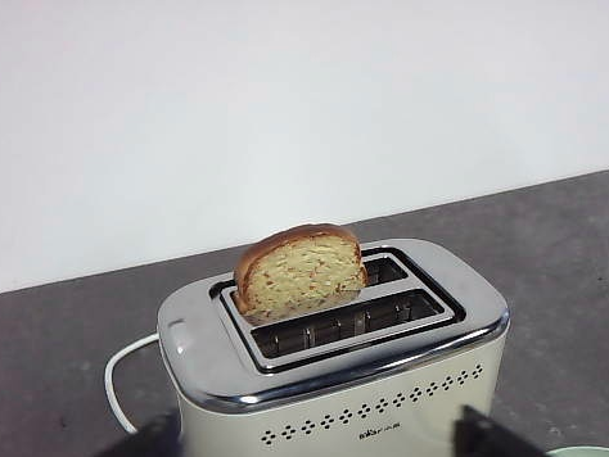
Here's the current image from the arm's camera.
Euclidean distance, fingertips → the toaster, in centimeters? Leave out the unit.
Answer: 24.7
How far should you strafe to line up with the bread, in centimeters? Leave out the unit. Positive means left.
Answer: 1.3
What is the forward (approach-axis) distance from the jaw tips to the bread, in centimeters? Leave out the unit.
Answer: 30.9
